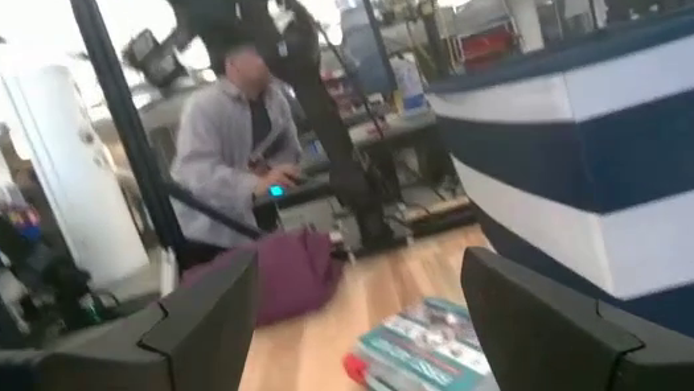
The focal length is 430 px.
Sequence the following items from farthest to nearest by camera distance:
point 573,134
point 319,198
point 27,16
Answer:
point 27,16 → point 319,198 → point 573,134

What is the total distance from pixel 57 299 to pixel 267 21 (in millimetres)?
759

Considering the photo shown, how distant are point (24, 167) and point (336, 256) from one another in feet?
12.867

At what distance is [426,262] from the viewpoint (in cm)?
69.5

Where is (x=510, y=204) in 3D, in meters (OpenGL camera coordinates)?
(0.154, -0.008, -0.416)

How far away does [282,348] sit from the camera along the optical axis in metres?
0.546

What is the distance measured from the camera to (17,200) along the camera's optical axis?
11.384ft

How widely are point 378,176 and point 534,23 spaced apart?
4.799 m

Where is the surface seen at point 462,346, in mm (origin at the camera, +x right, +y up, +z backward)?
(96, -128, -370)

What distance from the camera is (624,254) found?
0.964ft

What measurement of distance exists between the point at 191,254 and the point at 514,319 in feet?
2.592

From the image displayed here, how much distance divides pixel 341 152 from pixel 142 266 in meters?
3.743

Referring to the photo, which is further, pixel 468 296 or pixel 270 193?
pixel 270 193

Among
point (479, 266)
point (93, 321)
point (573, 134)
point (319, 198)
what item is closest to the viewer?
point (479, 266)

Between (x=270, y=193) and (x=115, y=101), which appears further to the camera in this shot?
(x=270, y=193)

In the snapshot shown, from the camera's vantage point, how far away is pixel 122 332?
0.201 feet

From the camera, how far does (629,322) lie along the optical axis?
2.73 inches

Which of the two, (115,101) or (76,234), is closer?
(115,101)

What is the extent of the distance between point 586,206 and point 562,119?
6.1 centimetres

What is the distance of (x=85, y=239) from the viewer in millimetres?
3617

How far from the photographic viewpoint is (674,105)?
10.28 inches

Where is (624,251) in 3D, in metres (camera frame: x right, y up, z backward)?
(0.182, -0.037, -0.293)

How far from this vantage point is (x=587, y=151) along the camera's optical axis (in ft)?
0.886
